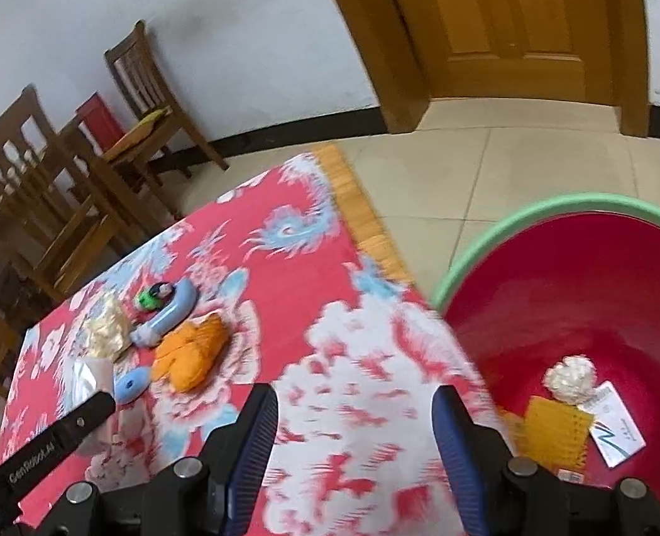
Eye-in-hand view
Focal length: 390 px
1. How far from the camera would you say the surface at column 388, row 173 is in m? No need to be exact. Answer in JSON.
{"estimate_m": 1.31}
2. Less than 0.17 meters between the lens and the surface at column 110, row 286? Answer in JSON.
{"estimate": false}
3. Find the distance between the surface at column 314, row 180 and the camera. (in m) No need to be exact. Answer in JSON.
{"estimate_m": 0.37}
4. From the camera, how far is the surface at column 225, row 277 in m? No need to be exact. Answer in JSON.
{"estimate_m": 0.33}
5. Please report the distance between the lens and the surface at column 352, row 512. (in m) No need to be exact. Answer in JSON.
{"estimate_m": 0.16}
6. how far away is the surface at column 307, row 92 from the camera in this shot
(in m) No need to be exact. Answer in JSON.
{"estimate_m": 1.50}
7. Measure the straight-line distance from the surface at column 314, row 180 to the surface at column 307, row 92. (in m) No need to be exact. Answer in JSON.
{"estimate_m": 1.31}
